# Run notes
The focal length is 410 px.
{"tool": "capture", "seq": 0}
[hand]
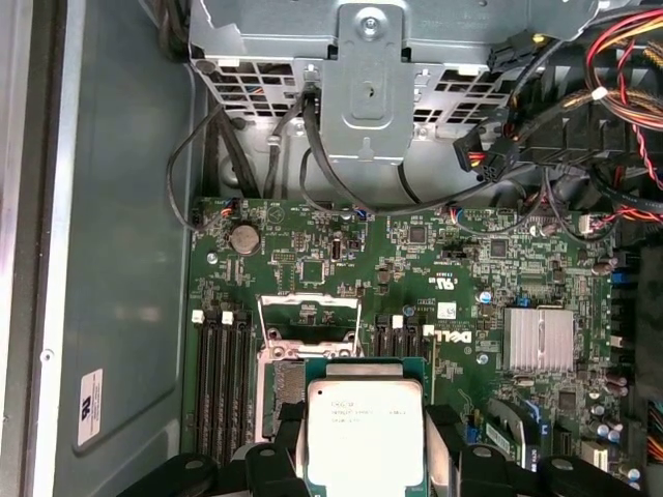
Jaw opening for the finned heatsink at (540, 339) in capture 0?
That'd be about 46 mm.

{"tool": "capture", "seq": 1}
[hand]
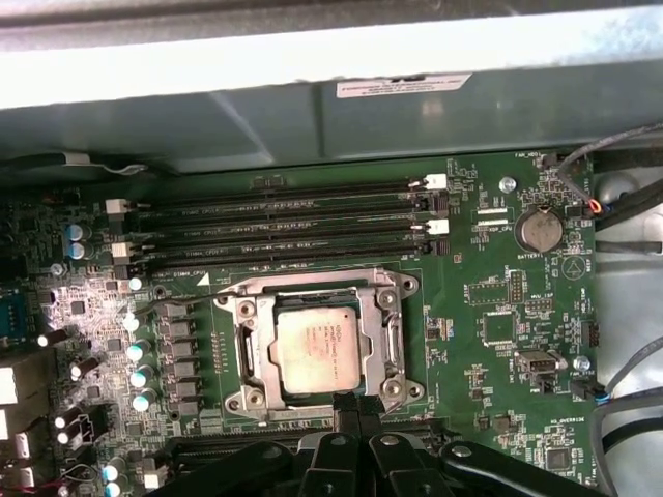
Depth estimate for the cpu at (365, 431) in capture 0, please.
Roughly 140 mm from the viewpoint.

